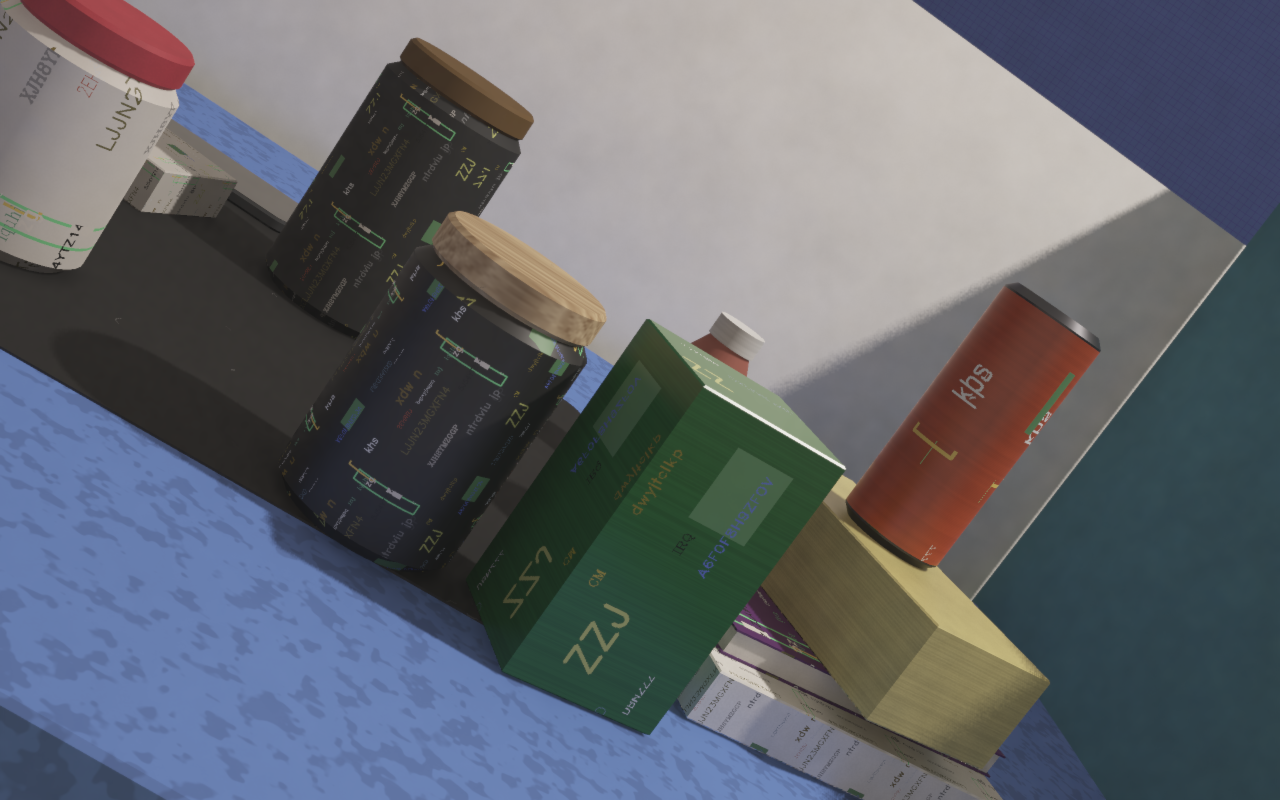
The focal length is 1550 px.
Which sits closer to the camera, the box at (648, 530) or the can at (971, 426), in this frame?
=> That would be the box.
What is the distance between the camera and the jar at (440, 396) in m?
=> It's 0.557 m away.
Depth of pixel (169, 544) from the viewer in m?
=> About 0.494 m.
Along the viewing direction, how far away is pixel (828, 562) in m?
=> Pixel (828, 562) sits about 0.704 m away.
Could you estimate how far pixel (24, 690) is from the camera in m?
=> That's 0.379 m.
